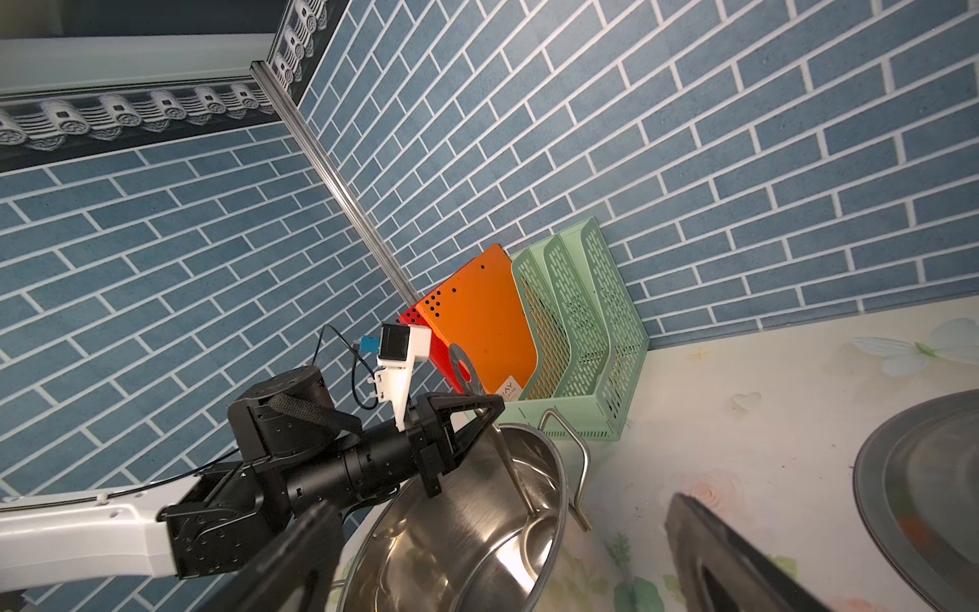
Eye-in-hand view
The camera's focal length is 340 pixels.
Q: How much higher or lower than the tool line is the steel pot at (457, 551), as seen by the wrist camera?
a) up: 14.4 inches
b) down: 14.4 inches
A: b) down: 14.4 inches
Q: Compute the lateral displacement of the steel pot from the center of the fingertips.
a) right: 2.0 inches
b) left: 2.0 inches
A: b) left: 2.0 inches
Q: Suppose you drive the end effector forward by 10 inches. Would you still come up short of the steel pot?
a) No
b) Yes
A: a) No
